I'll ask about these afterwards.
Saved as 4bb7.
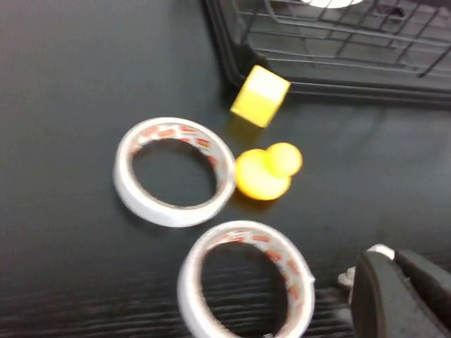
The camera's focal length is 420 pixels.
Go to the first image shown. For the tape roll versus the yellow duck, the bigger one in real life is the tape roll.
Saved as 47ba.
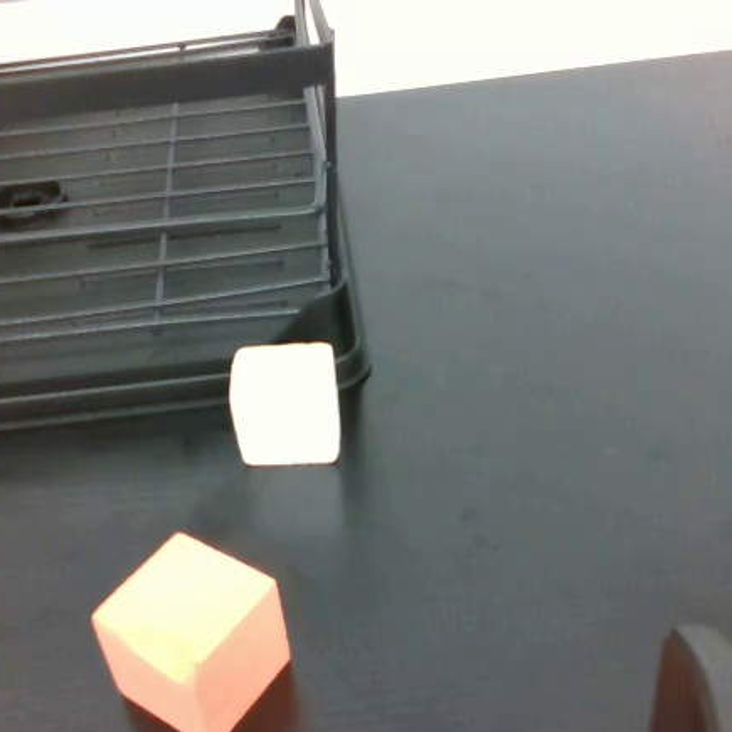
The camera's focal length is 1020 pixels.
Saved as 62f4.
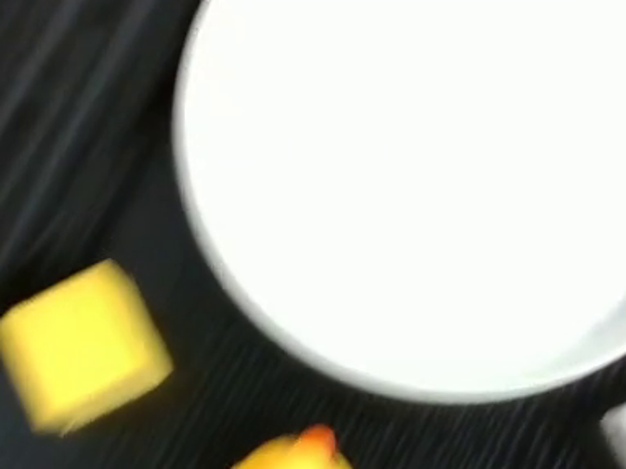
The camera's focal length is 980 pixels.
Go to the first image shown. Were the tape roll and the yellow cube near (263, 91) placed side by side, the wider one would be the tape roll.
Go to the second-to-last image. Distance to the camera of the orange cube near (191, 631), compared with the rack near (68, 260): closer.
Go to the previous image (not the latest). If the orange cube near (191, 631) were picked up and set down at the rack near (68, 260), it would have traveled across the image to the left.
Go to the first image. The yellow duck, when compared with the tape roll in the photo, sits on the right.
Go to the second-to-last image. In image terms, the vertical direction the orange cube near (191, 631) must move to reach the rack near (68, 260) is up.
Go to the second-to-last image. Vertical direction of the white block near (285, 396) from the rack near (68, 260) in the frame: down
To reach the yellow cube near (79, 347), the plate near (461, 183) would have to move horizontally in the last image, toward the left.
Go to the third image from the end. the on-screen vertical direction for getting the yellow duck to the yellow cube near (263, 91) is up
